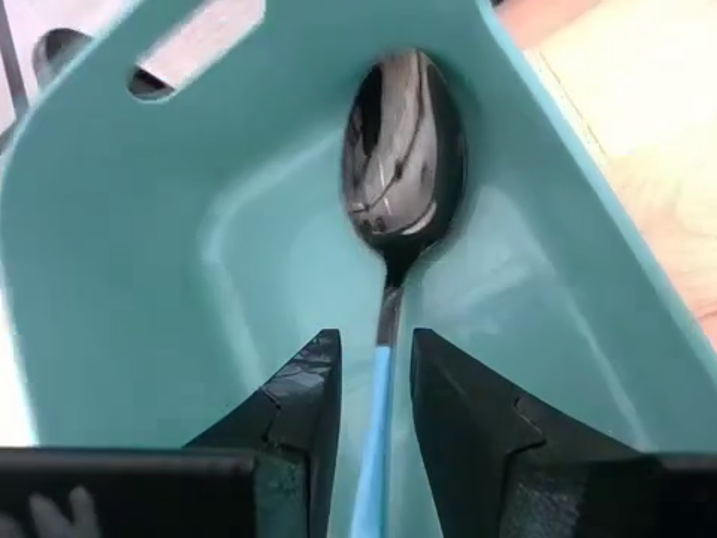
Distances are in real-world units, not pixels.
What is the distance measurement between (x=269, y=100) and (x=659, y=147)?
125 millimetres

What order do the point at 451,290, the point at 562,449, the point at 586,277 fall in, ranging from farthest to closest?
the point at 451,290 → the point at 586,277 → the point at 562,449

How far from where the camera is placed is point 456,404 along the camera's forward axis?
0.08m

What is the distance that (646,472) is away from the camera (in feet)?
0.13

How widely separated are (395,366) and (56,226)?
12.3 centimetres

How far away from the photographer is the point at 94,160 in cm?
16.0

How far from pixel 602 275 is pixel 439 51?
8.0 cm

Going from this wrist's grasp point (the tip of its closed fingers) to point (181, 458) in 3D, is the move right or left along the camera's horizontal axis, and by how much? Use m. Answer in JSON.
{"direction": "left", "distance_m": 0.016}

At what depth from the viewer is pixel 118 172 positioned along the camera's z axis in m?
0.17

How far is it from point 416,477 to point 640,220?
0.10 metres

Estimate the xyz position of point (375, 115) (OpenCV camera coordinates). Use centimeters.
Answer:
(0.5, -4.9, 15.6)

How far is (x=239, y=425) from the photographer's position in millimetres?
63

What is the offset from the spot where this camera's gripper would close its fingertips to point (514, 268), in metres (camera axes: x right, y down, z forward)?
(0.046, -0.020, 0.048)

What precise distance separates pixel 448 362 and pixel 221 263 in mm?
133

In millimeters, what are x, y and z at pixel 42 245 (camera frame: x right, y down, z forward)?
(-104, -8, 152)

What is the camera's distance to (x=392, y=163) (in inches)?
6.04

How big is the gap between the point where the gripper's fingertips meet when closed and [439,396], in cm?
2.6

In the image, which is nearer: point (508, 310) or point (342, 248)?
point (508, 310)

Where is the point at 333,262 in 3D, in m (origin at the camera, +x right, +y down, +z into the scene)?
(-0.009, -0.002, 0.181)

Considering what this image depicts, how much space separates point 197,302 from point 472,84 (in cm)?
12.8

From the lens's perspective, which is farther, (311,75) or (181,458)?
(311,75)

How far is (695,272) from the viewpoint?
0.463 feet

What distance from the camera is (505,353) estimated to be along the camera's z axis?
15.5cm

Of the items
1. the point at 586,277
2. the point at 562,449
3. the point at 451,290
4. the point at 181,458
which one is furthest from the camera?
the point at 451,290

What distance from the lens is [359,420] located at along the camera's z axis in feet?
0.56

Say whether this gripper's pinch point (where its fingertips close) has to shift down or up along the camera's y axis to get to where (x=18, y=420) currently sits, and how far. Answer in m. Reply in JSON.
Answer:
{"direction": "down", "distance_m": 0.058}

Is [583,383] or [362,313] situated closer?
[583,383]
